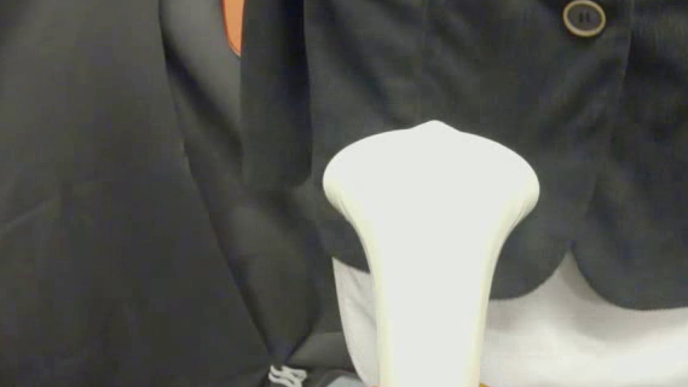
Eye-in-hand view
Need the closer of pixel (640, 48) and pixel (299, 369) to the camera.
=> Pixel (640, 48).
I'd like to know the distance between pixel (307, 41) and pixel (197, 221). I need it in metres.
=> 0.809 meters.
Quick one: pixel (676, 296) or pixel (568, 307), which is farther out from the camera?
=> Pixel (568, 307).
Of pixel (197, 221) and pixel (266, 278), is the latter farther from the camera? (Y/N)
=> Y.
distance from camera to pixel (307, 41)? I need it in metres.
=> 0.235 meters.
